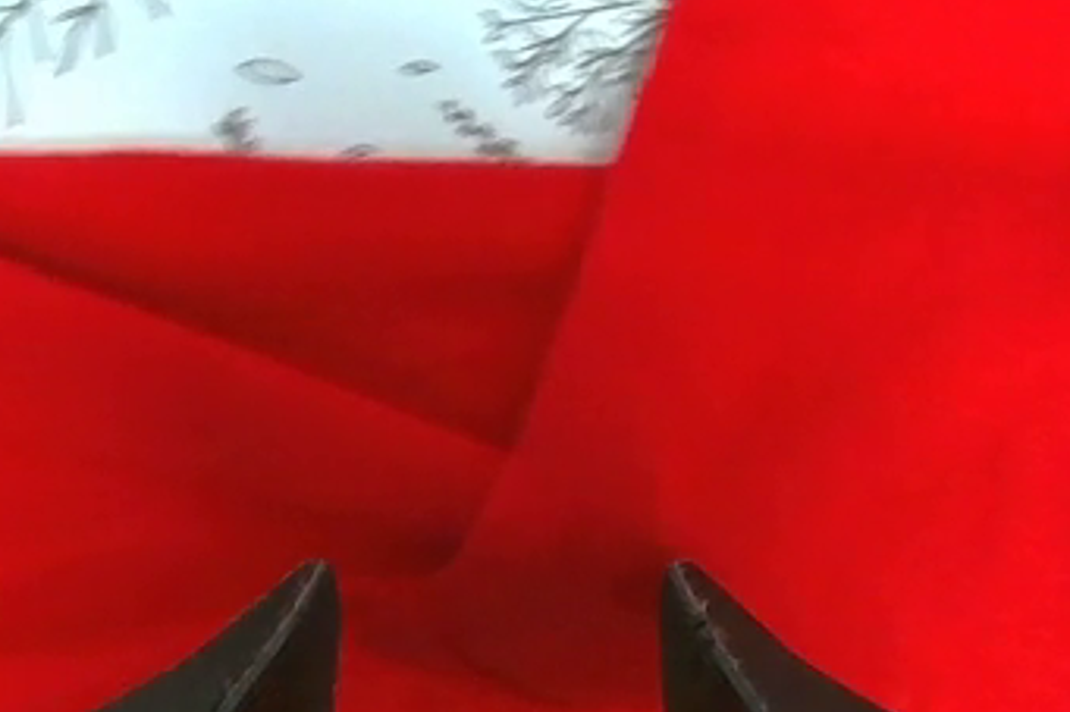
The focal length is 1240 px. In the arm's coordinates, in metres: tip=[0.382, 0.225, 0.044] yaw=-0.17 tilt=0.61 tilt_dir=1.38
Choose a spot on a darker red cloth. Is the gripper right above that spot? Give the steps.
Darker red cloth: at (1024, 296)
Where the gripper would land: (495, 549)
Gap right in the image ≈ 0.069 m
Gap up in the image ≈ 0.033 m
Image right, in the arm's axes = (cos(yaw), sin(yaw)) = (cos(-0.17), sin(-0.17)) = (0.986, -0.169)
Image up, in the arm's axes = (-sin(yaw), cos(yaw)) = (0.169, 0.986)
Move = gap right · image right + gap up · image up = 0.069 · (0.986, -0.169) + 0.033 · (0.169, 0.986) = (0.074, 0.021) m
New position = tip + move = (0.382, 0.225) + (0.074, 0.021) = (0.456, 0.246) m
Distance to move = √(0.074² + 0.021²) = 0.077 m
Lined up (within 0.02 m)? 0.077 ≥ 0.02, so no
